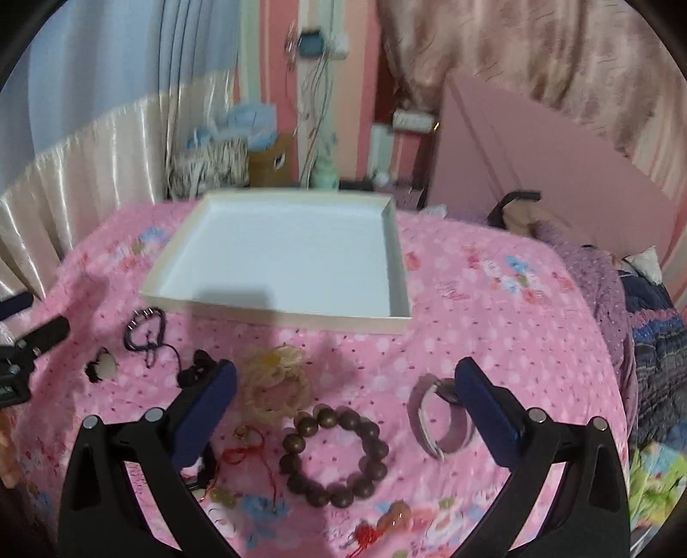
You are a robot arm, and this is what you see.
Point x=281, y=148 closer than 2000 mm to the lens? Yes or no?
Yes
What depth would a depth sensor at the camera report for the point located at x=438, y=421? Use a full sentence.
The point located at x=438, y=421 is at a depth of 214 mm.
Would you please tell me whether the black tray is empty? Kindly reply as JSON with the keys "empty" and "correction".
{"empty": true, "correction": "The tray is white, not black."}
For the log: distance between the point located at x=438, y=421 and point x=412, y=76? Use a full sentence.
Taking depth into account, the point located at x=438, y=421 and point x=412, y=76 are 970 mm apart.
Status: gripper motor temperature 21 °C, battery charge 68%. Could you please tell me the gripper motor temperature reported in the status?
The gripper motor temperature is 21 °C.
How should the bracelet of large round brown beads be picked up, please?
Gently pinch one bead and lift.
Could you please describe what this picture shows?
A gripper with two dark jaws is held over a bed-like surface covered in pink patterned cloth, with a shallow white tray and several bracelets and small trinkets laid out on it, and curtains and a striped wall behind.
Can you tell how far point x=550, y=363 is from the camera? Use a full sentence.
Relative to the camera, point x=550, y=363 sits at a depth of 246 mm.
